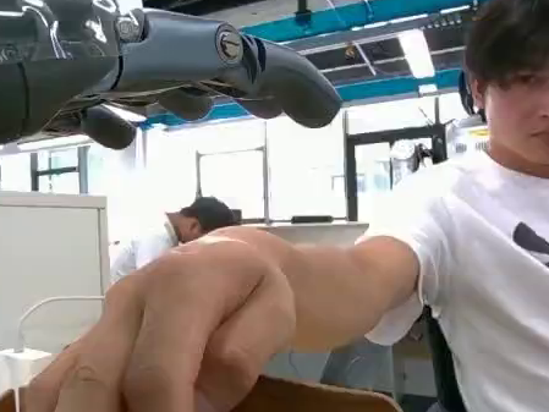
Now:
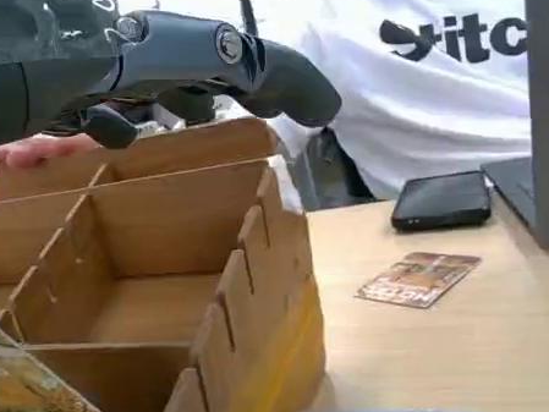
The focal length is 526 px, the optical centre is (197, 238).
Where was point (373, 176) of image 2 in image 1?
[479, 389]
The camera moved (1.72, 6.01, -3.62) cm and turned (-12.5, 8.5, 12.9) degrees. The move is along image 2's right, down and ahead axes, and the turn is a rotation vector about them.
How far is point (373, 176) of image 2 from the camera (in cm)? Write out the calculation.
In image 1: (479, 389)
Lens distortion: small
With the camera's turn undone = (479, 389) rotated by (12.5, -8.5, -12.9) degrees = (392, 214)
Parallax in y = 214 - 176 = 38 px
Pixels from centre = 214 - 238 = -24 px
Depth = (focal length · move down - pixels from centre · move ahead) / parallax = (526 · 6.01 - (-24) · (-3.62)) / 38 = (3161.26 - 86.88) / 38 = 3074.38 / 38 = 80.9 cm
